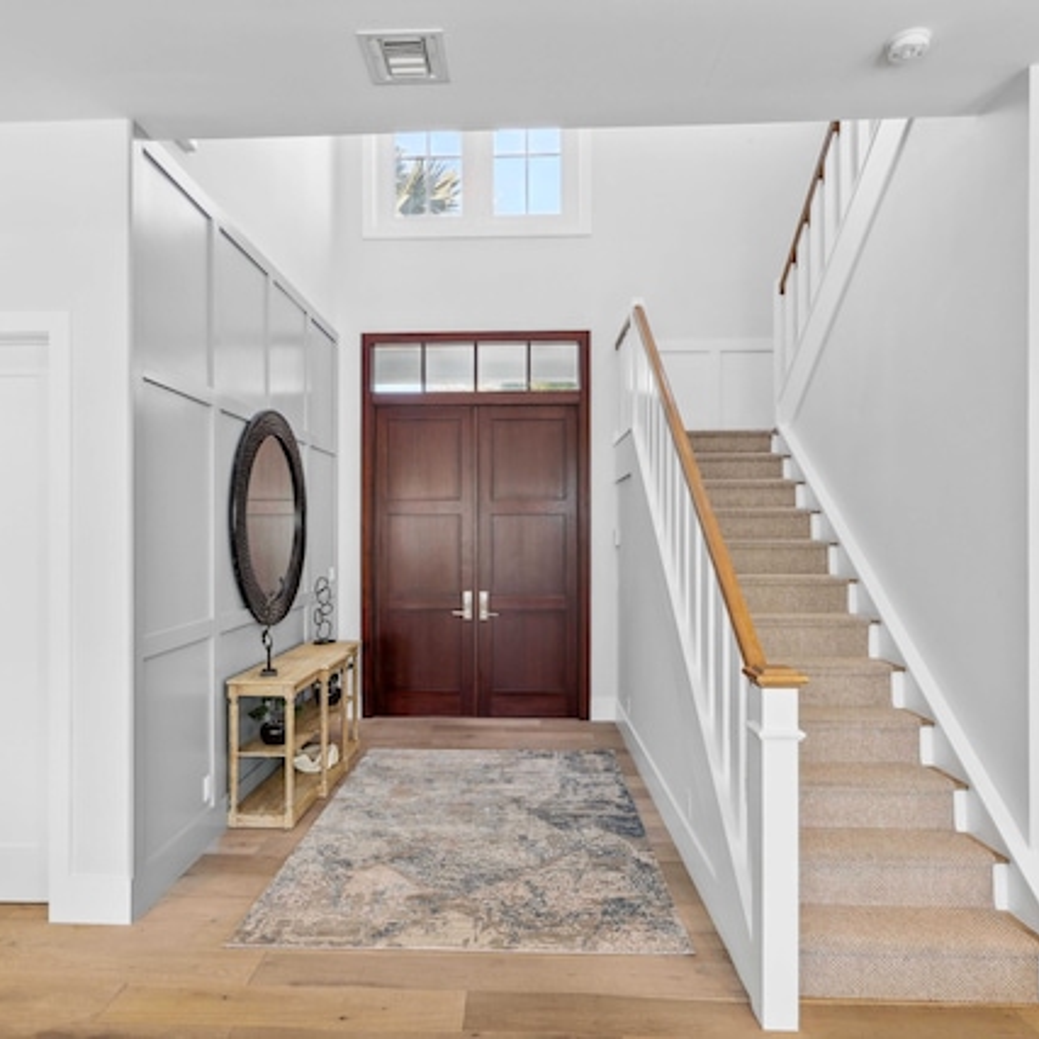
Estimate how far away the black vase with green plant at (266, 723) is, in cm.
414.1
